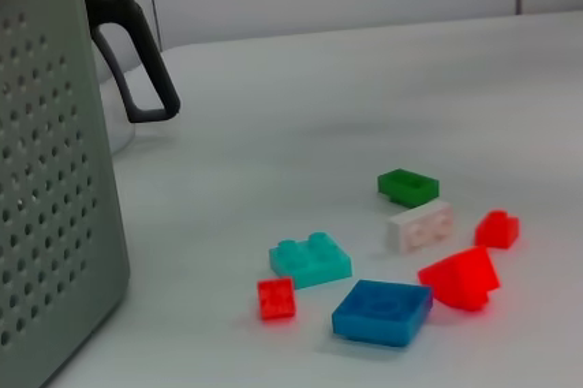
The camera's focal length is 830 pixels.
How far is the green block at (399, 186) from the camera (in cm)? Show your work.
Real size ≈ 3.2 cm
Edges: (379, 180), (435, 197)
Apparent size = √((435 - 379)² + (197 - 180)²) = 59 px
Distance from the camera = focal length · real size / apparent size = 830 · 3.2 / 59 = 45.0 cm
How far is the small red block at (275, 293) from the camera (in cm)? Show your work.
Real size ≈ 1.7 cm
Edges: (274, 279), (279, 318)
Apparent size = √((279 - 274)² + (318 - 279)²) = 39 px
Distance from the camera = focal length · real size / apparent size = 830 · 1.7 / 39 = 36.2 cm
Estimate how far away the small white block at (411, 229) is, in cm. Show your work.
Real size ≈ 3.3 cm
Edges: (389, 238), (452, 214)
Apparent size = √((452 - 389)² + (238 - 214)²) = 67 px
Distance from the camera = focal length · real size / apparent size = 830 · 3.3 / 67 = 40.9 cm
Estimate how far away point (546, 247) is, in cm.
38.2
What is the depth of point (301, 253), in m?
0.401
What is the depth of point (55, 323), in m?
0.341
